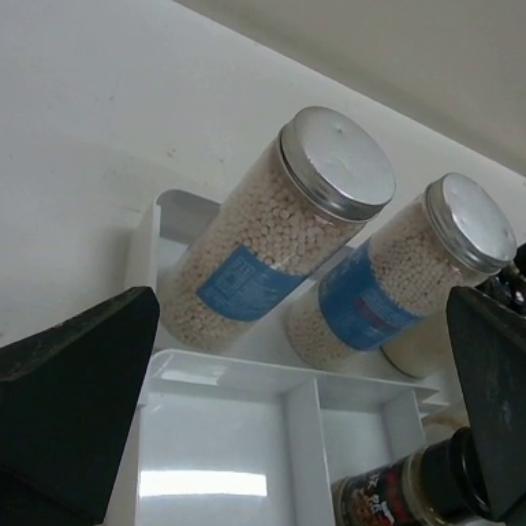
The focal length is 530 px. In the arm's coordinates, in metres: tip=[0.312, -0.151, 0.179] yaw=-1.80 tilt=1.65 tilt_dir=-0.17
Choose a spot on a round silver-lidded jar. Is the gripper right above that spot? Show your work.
Round silver-lidded jar: at (321, 178)
Spot straight below the gripper: (102, 479)
Error right in the picture ≈ 0.017 m
Error up in the picture ≈ 0.079 m
Picture right, in the arm's axes = (cos(yaw), sin(yaw)) = (cos(-1.80), sin(-1.80)) = (-0.227, -0.974)
Picture up, in the arm's axes = (-sin(yaw), cos(yaw)) = (0.974, -0.227)
Move = error right × picture right + error up × picture up = 0.017 × (-0.227, -0.974) + 0.079 × (0.974, -0.227) = (0.073, -0.034) m
Target = tip + move = (0.312, -0.151) + (0.073, -0.034) = (0.385, -0.185) m
Length of the move = √(0.073² + (-0.034)²) = 0.081 m
Lined up (within 0.02 m)? 0.081 ≥ 0.02, so no
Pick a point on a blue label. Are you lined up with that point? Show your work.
Blue label: at (361, 314)
Spot straight below the gripper: (102, 479)
Error right in the picture ≈ 0.104 m
Error up in the picture ≈ 0.097 m
Picture right, in the arm's axes = (cos(yaw), sin(yaw)) = (cos(-1.80), sin(-1.80)) = (-0.227, -0.974)
Picture up, in the arm's axes = (-sin(yaw), cos(yaw)) = (0.974, -0.227)
Move = error right × picture right + error up × picture up = 0.104 × (-0.227, -0.974) + 0.097 × (0.974, -0.227) = (0.071, -0.123) m
Target = tip + move = (0.312, -0.151) + (0.071, -0.123) = (0.383, -0.274) m
Length of the move = √(0.071² + (-0.123)²) = 0.142 m
Lined up (within 0.02 m)? 0.142 ≥ 0.02, so no
